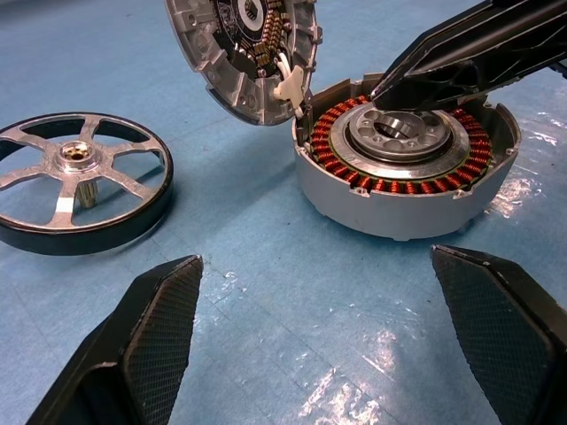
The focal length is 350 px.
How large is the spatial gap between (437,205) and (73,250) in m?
0.144

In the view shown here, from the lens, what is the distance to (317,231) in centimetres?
16.1

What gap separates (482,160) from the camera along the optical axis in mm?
147

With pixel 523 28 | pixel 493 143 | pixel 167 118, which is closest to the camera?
pixel 523 28

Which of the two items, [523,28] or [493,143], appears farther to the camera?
[493,143]

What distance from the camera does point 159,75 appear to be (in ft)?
0.848

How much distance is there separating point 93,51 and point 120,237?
0.748 ft

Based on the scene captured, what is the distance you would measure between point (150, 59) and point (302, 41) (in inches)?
6.43

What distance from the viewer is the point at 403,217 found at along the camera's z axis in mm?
136

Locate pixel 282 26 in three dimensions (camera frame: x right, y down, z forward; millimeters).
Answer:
(-1, -88, 161)

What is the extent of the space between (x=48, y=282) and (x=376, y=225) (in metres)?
0.143

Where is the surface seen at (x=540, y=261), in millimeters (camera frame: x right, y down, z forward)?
(110, 20, 147)

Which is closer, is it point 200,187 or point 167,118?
point 200,187

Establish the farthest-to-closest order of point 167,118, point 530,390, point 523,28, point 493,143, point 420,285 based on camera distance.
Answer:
point 167,118
point 493,143
point 420,285
point 523,28
point 530,390

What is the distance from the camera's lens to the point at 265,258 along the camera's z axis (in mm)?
153

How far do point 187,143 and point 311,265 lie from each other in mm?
107

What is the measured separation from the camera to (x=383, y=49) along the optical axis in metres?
0.273

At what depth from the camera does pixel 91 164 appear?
6.04 inches

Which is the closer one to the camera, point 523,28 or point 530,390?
point 530,390

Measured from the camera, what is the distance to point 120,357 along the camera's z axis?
60 mm

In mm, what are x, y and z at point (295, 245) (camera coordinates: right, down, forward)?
(5, 14, 157)

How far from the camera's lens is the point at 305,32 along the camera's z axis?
0.552 feet
